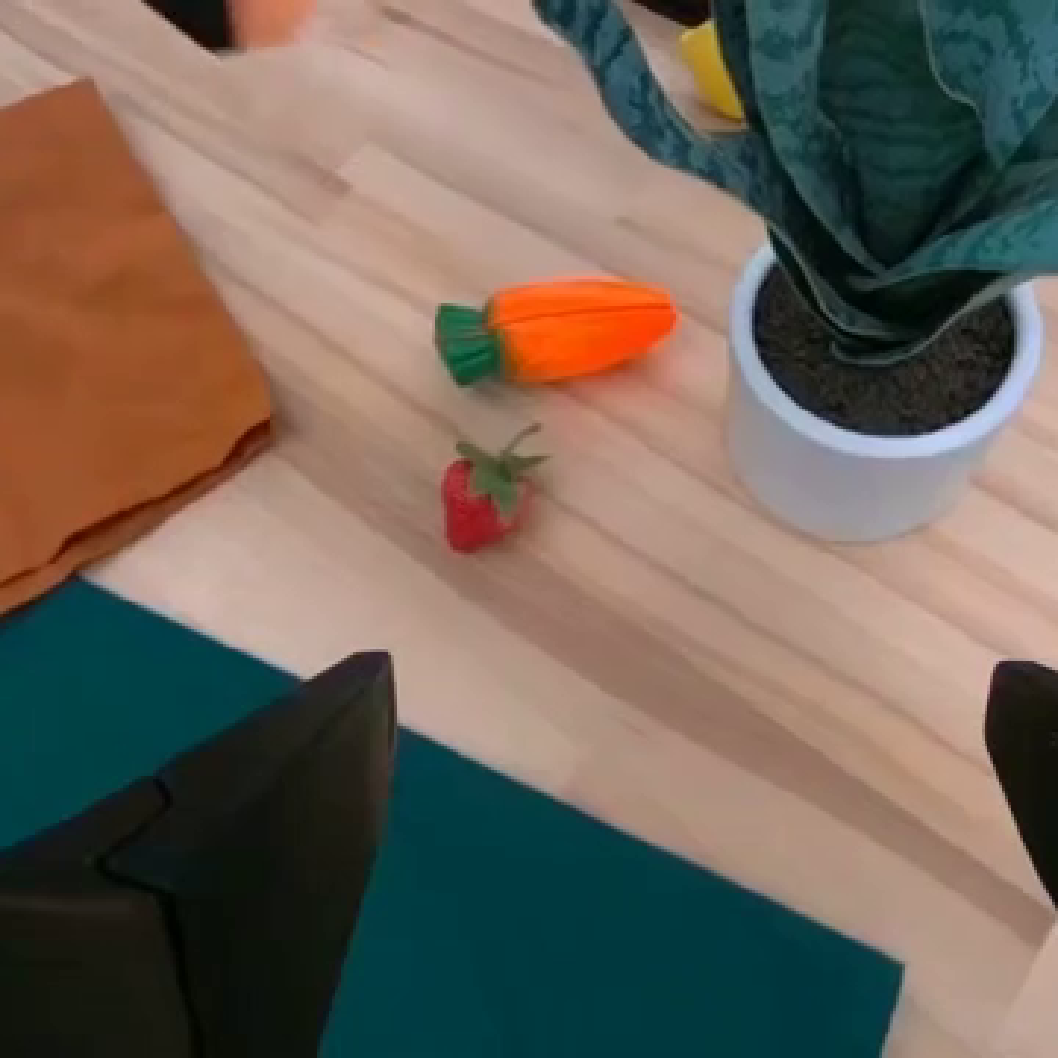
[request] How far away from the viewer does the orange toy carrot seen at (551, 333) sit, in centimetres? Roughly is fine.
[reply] 36 centimetres.
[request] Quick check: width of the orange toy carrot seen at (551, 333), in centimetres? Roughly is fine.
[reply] 4 centimetres.
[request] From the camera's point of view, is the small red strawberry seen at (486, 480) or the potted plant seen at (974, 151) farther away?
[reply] The small red strawberry.
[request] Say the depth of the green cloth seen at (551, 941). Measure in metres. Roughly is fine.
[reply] 0.31 metres.
